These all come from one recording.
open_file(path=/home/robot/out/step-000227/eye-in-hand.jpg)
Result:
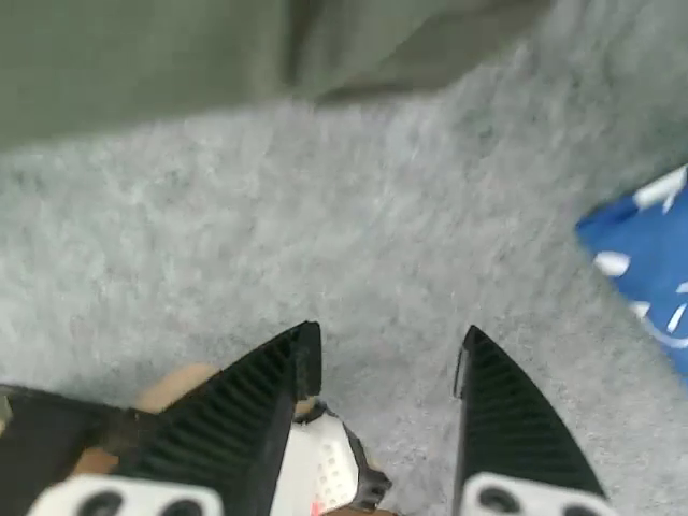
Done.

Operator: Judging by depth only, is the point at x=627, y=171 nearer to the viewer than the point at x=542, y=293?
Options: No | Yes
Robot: Yes
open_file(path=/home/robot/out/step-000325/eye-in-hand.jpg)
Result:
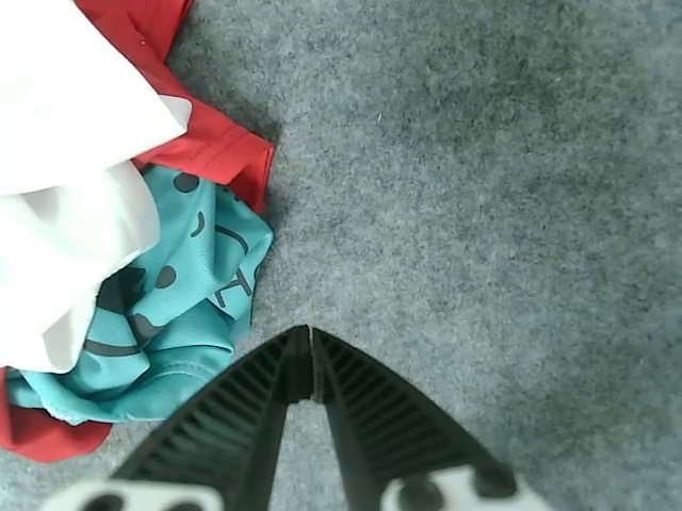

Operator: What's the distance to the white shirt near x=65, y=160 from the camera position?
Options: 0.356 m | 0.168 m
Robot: 0.168 m
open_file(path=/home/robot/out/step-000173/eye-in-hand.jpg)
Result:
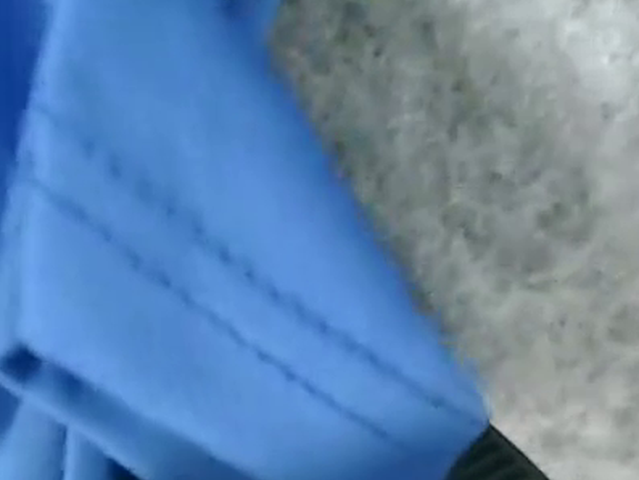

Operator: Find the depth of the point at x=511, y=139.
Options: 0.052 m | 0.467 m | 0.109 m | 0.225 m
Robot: 0.109 m
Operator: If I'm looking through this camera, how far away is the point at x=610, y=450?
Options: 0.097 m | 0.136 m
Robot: 0.136 m
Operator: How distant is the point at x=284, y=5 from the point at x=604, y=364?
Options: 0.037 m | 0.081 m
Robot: 0.081 m
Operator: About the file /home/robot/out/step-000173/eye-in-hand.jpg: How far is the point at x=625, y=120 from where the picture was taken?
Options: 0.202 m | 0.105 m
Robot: 0.105 m
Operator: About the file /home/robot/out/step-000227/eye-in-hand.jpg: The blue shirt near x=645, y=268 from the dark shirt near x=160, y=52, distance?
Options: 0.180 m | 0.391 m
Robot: 0.180 m
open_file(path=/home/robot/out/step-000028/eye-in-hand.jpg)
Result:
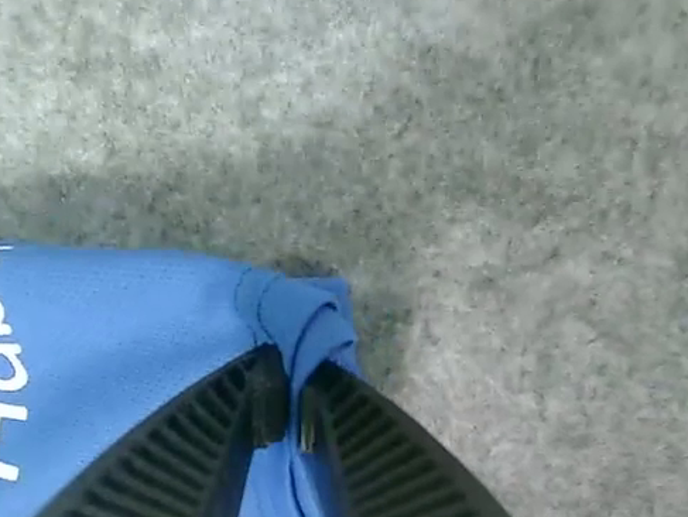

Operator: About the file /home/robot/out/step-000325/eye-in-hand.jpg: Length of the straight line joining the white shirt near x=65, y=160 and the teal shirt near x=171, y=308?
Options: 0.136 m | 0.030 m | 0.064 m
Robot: 0.064 m
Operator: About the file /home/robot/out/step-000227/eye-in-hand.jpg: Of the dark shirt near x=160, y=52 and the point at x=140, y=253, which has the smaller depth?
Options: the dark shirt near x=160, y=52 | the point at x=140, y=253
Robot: the dark shirt near x=160, y=52
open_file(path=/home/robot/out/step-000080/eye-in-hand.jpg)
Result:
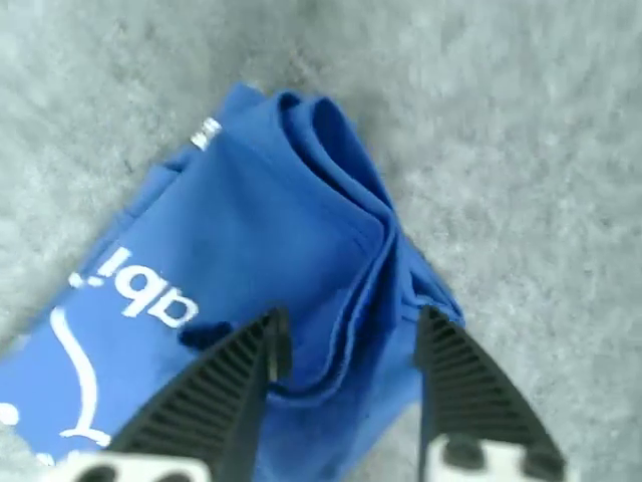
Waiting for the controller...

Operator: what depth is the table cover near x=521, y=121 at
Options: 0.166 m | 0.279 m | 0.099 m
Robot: 0.166 m
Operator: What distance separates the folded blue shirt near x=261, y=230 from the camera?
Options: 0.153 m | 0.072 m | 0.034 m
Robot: 0.153 m
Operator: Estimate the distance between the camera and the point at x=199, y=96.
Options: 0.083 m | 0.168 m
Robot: 0.168 m
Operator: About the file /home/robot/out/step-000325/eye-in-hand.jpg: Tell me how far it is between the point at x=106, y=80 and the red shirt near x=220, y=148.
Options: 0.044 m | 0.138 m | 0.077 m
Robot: 0.044 m
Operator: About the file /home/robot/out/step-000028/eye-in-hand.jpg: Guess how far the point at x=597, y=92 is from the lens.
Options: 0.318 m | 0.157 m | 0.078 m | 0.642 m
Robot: 0.157 m
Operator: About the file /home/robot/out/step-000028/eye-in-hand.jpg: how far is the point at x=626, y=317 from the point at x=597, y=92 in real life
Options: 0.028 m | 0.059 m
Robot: 0.059 m
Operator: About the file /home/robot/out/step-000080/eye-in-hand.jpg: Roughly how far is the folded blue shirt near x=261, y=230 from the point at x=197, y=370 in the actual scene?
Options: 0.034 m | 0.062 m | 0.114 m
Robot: 0.062 m
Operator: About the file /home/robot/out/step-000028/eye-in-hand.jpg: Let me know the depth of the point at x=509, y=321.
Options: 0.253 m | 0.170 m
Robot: 0.170 m
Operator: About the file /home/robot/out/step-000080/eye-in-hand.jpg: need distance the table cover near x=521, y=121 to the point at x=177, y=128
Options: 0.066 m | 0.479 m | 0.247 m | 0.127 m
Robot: 0.127 m
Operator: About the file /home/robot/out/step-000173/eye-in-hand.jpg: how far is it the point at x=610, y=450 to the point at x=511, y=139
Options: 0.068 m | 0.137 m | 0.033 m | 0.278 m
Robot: 0.068 m
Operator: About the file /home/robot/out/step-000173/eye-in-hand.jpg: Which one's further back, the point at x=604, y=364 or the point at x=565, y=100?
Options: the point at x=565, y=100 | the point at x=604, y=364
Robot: the point at x=604, y=364
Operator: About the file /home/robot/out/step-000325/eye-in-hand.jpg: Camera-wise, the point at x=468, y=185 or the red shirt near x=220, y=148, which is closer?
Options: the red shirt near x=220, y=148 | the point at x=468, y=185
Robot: the red shirt near x=220, y=148
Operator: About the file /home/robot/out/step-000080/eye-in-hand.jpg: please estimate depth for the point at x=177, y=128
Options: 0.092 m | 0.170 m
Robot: 0.170 m
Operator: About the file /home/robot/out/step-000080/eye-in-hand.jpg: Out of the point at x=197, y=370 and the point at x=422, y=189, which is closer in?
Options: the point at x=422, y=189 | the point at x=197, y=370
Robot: the point at x=197, y=370
